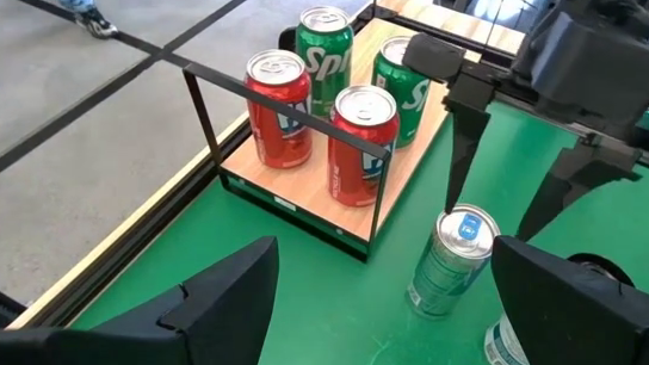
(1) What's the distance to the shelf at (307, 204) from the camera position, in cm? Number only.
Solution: 43.6
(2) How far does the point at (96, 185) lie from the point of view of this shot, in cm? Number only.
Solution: 159.4
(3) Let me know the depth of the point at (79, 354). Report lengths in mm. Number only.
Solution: 41
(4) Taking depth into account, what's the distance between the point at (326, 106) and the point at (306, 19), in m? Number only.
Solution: 0.107
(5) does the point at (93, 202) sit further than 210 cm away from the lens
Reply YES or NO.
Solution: NO
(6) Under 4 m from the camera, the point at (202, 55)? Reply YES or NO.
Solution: YES
